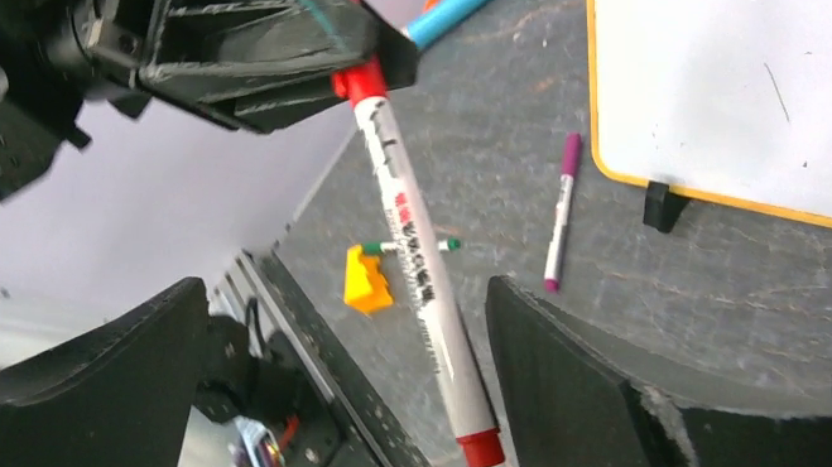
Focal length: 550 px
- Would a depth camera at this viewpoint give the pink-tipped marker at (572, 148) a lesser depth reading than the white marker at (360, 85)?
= no
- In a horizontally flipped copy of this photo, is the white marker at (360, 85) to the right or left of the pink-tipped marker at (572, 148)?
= right
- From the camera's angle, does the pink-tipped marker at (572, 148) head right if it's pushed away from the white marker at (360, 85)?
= yes
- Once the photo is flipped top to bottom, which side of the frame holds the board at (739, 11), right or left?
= right
